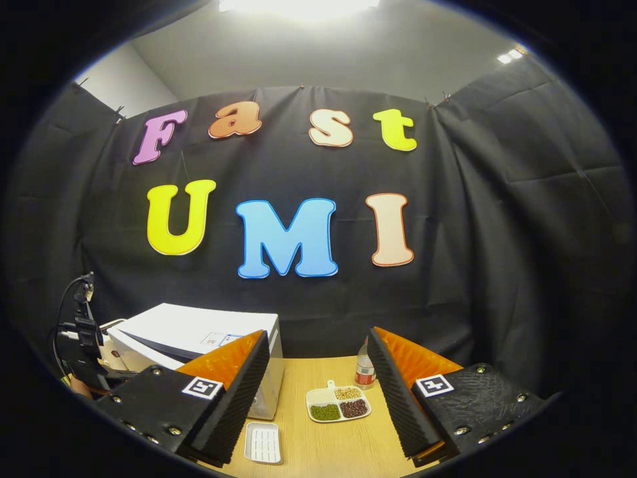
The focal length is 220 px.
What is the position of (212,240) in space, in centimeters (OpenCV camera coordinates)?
(-36.4, 0.5, 66.7)

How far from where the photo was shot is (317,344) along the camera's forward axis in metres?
0.668

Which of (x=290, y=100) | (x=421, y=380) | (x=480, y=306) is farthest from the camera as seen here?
(x=290, y=100)

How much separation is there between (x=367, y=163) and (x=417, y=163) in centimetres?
23.4

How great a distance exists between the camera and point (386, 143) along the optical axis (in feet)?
2.556

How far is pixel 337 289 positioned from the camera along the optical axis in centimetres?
69.7

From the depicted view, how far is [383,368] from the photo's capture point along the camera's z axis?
0.321 feet

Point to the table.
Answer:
(321,455)

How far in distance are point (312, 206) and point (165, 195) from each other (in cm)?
58.0

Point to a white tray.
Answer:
[263,443]

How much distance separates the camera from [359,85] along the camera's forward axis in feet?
2.806

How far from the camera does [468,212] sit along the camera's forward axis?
70.6cm

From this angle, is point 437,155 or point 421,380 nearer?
point 421,380

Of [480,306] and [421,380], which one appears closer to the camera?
[421,380]

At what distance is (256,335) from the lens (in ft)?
0.433

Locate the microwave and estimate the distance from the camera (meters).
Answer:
(188,335), 0.370 meters

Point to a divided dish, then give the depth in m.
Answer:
(338, 403), 0.377 m

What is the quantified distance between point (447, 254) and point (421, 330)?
0.357 meters

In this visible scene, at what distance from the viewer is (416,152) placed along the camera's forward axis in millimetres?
788

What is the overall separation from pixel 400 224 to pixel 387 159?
30.6 centimetres

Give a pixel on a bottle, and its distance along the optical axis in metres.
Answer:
(363, 367), 0.444 metres

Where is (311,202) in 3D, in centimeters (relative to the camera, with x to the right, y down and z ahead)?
(-2.4, -14.3, 71.8)
